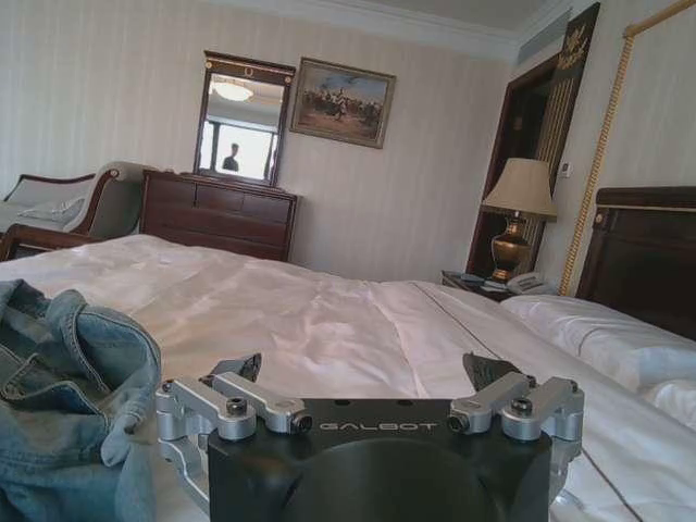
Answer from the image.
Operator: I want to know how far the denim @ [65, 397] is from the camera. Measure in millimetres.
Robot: 429 millimetres
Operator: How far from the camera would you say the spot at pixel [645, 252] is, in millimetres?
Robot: 1719 millimetres
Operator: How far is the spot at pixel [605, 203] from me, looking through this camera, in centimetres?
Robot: 197.3 centimetres
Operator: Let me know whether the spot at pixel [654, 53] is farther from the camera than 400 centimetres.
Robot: no
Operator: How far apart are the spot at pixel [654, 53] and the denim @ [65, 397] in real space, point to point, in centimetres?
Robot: 251.3 centimetres
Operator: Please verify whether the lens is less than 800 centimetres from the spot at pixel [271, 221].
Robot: yes
